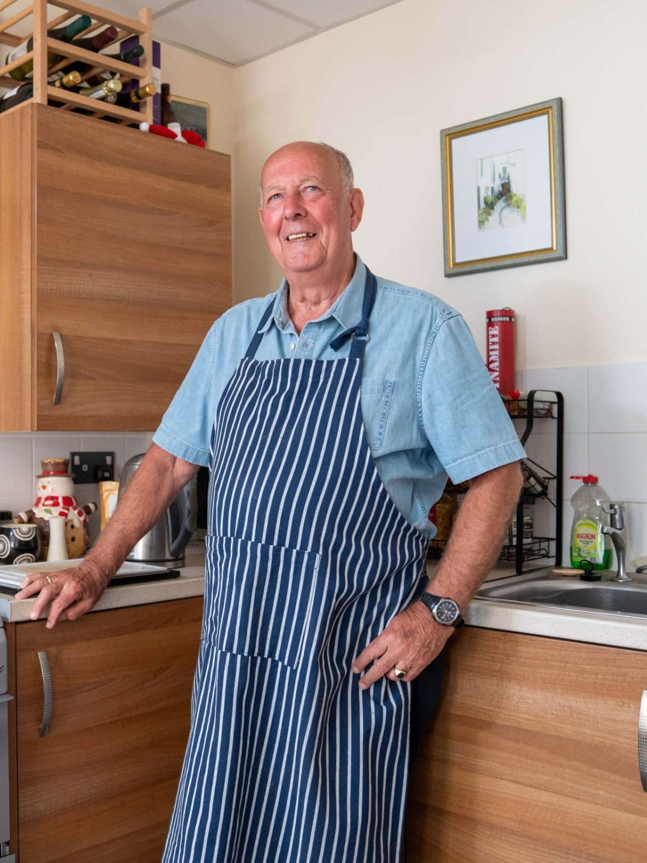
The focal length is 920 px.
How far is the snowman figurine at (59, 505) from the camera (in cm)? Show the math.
Endpoints: (41, 464), (89, 542)
True size ≈ 21.3 cm
Size in the image = √((89 - 41)² + (542 - 464)²) = 92 px
Distance from the camera = focal length · true size / size in the image = 920 · 21.3 / 92 = 213.0 cm
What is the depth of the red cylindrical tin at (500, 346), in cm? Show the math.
Endpoints: (502, 308), (502, 396)
True size ≈ 19.5 cm
Size in the image = 396 - 308 = 88 px
Distance from the camera = focal length · true size / size in the image = 920 · 19.5 / 88 = 203.9 cm
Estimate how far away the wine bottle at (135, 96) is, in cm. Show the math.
Endpoints: (114, 103), (157, 90)
True size ≈ 10.7 cm
Size in the image = √((157 - 114)² + (103 - 90)²) = 45 px
Distance from the camera = focal length · true size / size in the image = 920 · 10.7 / 45 = 218.8 cm
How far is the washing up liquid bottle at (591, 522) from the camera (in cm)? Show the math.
Endpoints: (591, 474), (590, 569)
True size ≈ 19.3 cm
Size in the image = √((591 - 590)² + (569 - 474)²) = 95 px
Distance from the camera = focal length · true size / size in the image = 920 · 19.3 / 95 = 186.9 cm
